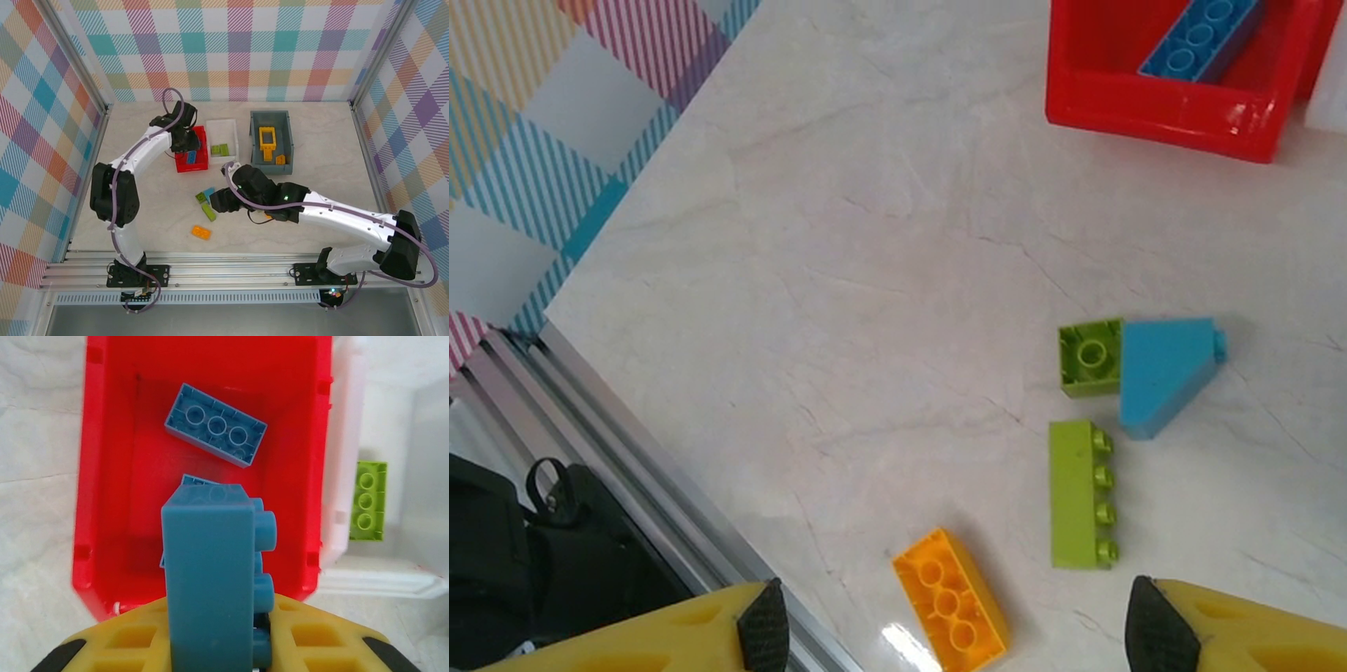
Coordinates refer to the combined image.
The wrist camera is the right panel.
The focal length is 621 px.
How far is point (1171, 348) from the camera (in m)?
0.267
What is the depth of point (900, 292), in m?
0.377
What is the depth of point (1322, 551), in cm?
24.8
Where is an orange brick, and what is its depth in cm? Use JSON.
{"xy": [950, 607], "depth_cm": 28.9}
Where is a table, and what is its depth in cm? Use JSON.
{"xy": [843, 285], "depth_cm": 39.8}
